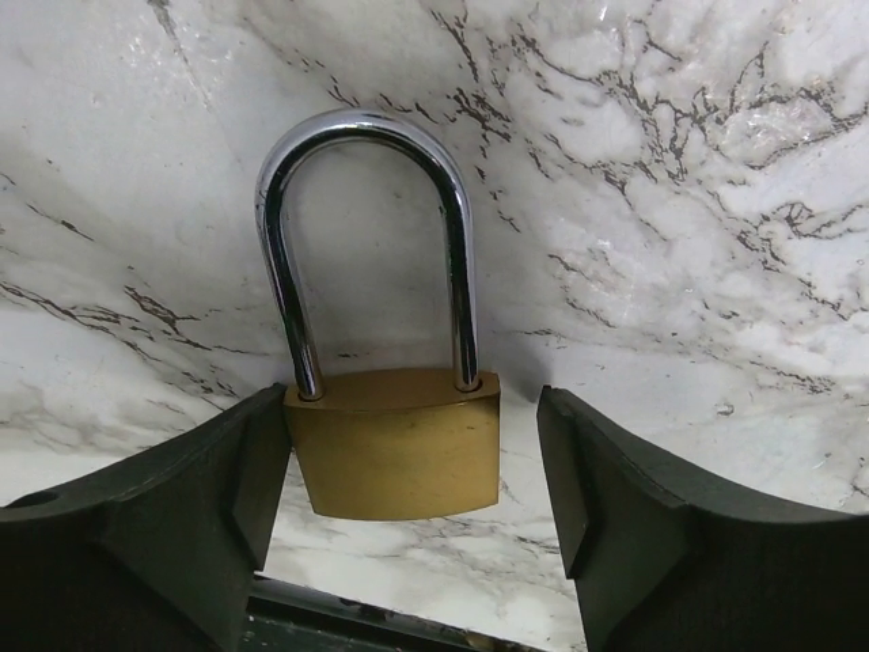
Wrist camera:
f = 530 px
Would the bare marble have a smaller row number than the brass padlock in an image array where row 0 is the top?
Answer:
Yes
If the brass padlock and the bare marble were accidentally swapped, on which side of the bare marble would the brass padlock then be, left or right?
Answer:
Right
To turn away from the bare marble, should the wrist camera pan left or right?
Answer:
Left
